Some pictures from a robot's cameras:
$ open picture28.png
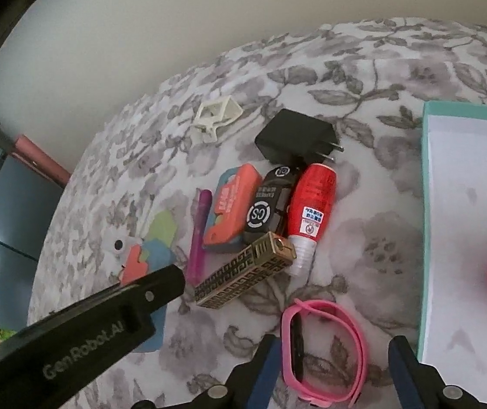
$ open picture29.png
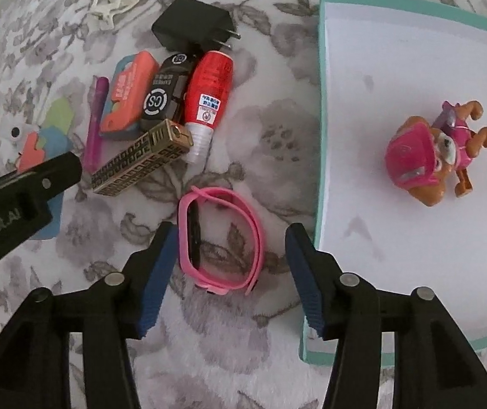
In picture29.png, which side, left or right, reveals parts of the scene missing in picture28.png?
right
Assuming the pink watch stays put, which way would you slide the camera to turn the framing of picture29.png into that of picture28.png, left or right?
left
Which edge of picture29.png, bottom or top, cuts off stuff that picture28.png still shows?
top
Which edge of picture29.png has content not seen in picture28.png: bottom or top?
bottom
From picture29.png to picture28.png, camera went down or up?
up
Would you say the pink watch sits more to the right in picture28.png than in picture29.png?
yes
